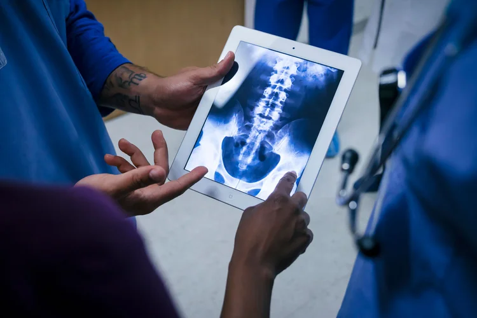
**Question:** Check whether the width of the white tablet at <266, 117> is under 50 cm. Yes or no?
**Answer:** yes

**Question:** Let me know the depth of the white tablet at <266, 117>.
**Answer:** 77.6 cm

